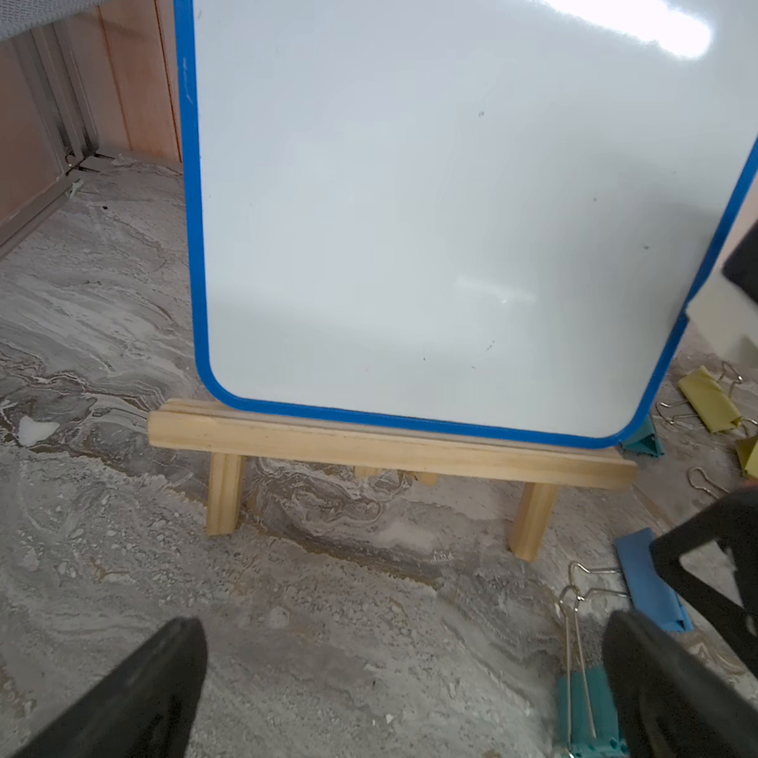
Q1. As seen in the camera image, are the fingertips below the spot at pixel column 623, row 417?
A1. yes

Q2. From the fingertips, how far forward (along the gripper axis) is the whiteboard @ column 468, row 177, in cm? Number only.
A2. 11.0

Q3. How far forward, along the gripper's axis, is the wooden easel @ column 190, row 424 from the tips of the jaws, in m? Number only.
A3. 0.089

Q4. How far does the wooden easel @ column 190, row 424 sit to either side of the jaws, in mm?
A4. left 89

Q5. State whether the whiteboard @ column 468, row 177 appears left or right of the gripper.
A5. right

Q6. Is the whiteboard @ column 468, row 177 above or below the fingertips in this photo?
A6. above

